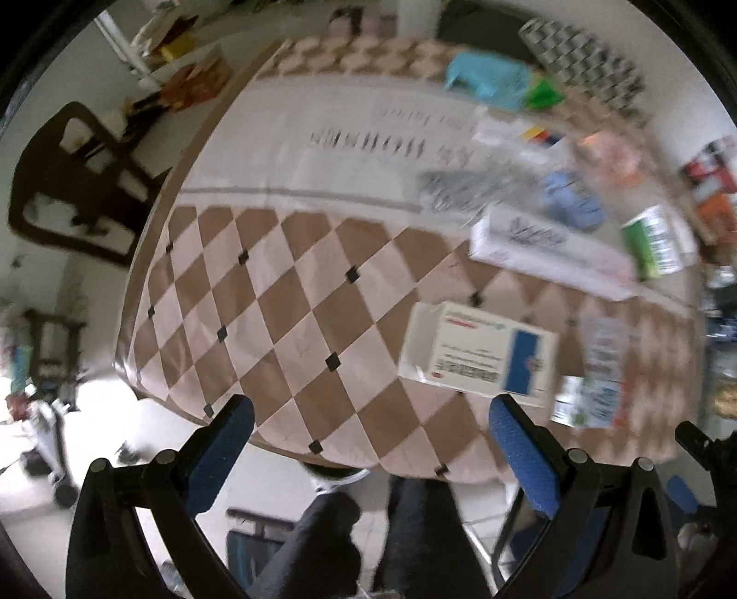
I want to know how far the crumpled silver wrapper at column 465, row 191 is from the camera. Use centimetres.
It's roughly 24.6 centimetres from the lens.
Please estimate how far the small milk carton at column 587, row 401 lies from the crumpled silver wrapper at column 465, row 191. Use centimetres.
About 22.8 centimetres apart.
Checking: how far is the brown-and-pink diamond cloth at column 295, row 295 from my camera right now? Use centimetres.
It's 23.5 centimetres away.
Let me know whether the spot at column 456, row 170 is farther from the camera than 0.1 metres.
yep
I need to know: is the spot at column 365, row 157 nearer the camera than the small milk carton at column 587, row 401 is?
nope
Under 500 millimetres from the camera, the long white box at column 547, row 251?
yep
